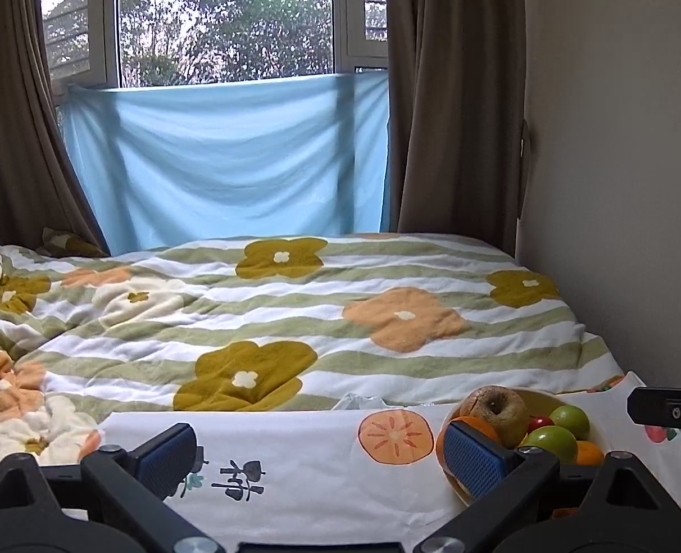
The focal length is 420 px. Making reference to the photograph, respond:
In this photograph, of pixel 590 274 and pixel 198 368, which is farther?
pixel 590 274

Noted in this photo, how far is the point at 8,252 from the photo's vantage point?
46.62 inches

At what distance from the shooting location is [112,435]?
41.3 cm

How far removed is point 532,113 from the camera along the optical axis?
1.376 metres

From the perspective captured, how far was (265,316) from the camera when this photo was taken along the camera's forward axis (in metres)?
1.017

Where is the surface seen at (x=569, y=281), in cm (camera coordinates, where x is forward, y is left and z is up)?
(126.7, -77.2, 0.4)

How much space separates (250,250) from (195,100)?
0.685 meters

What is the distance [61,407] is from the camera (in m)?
0.712

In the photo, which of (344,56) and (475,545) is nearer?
(475,545)

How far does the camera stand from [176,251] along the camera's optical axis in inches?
52.29

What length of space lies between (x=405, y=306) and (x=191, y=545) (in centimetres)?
101.8

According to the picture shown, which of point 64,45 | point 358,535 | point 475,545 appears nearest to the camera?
point 475,545

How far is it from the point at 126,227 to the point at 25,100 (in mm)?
730

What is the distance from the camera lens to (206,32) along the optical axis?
4.591ft

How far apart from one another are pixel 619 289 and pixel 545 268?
0.401 meters

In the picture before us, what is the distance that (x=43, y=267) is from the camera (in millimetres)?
1195

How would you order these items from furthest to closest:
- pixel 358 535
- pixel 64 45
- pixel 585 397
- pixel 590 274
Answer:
pixel 64 45 > pixel 590 274 > pixel 585 397 > pixel 358 535

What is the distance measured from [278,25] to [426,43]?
0.579 m

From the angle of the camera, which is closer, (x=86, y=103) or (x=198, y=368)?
(x=198, y=368)

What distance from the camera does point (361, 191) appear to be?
1732 millimetres

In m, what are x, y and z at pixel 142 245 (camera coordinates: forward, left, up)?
(1.661, 0.845, 0.151)

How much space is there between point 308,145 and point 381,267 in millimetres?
674

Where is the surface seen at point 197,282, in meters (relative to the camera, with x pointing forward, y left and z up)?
(1.186, 0.419, -0.013)
